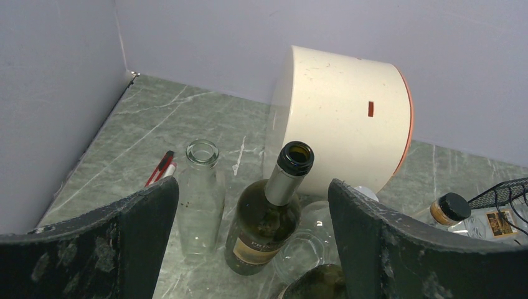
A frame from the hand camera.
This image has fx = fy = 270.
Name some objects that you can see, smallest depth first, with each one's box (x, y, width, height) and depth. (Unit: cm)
clear bottle black cap: [277, 141, 37, 35], 22.5 cm
clear bottle black cap: [438, 192, 33, 29], 26.8 cm
clear glass bottle: [412, 192, 59, 38], 26.9 cm
green wine bottle: [224, 141, 90, 134], 27.8 cm
clear glass bottle: [176, 140, 49, 117], 29.1 cm
white cylindrical container: [263, 46, 150, 150], 35.1 cm
clear glass bottle: [272, 186, 107, 98], 43.9 cm
black wire basket: [468, 178, 60, 31], 47.9 cm
clear glass bottle: [448, 204, 80, 41], 48.2 cm

